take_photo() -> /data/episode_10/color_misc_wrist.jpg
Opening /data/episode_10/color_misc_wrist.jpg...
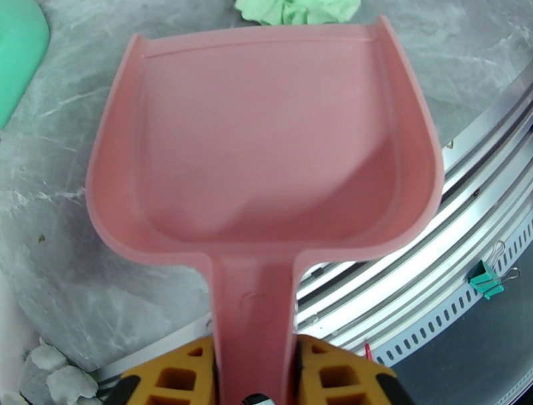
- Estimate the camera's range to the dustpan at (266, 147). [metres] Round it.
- roughly 0.12 meters
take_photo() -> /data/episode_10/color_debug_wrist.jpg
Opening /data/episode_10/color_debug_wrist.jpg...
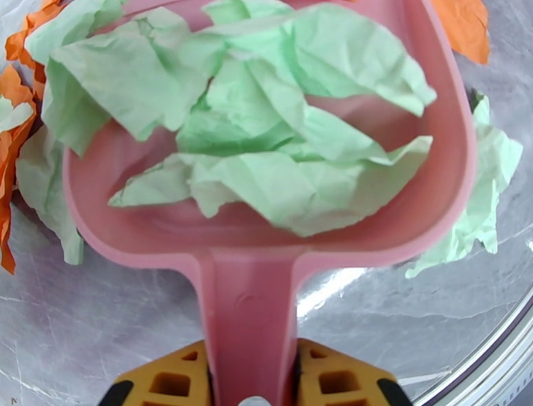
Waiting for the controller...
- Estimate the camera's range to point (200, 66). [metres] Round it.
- roughly 0.08 meters
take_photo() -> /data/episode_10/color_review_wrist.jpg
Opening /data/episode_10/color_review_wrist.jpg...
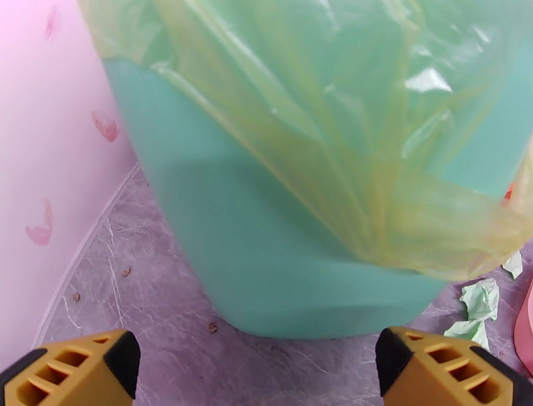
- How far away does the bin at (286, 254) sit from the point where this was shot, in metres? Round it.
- roughly 0.10 meters
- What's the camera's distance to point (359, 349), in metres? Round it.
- roughly 0.17 meters
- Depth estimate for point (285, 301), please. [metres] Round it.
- roughly 0.13 meters
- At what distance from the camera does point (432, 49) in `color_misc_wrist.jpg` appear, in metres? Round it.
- roughly 0.19 meters
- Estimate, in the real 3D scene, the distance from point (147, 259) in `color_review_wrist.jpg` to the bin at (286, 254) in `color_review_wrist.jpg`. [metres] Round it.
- roughly 0.19 meters
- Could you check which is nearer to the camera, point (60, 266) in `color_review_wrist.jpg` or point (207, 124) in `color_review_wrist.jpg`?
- point (207, 124) in `color_review_wrist.jpg`
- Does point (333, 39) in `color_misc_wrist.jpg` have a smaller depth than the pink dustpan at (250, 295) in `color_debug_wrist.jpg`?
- no
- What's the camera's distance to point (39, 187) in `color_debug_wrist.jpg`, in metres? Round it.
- roughly 0.12 meters
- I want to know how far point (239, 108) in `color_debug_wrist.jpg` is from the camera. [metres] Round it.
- roughly 0.08 meters
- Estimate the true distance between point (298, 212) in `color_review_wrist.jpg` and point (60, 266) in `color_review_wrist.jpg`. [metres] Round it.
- roughly 0.35 meters
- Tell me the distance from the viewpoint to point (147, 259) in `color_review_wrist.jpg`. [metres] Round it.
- roughly 0.25 meters
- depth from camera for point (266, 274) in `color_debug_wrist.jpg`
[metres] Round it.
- roughly 0.07 meters
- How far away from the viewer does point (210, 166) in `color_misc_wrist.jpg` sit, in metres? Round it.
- roughly 0.12 meters
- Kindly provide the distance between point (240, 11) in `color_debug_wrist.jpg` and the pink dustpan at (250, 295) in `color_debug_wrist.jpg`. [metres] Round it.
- roughly 0.08 meters
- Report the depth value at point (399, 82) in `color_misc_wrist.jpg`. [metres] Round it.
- roughly 0.10 meters
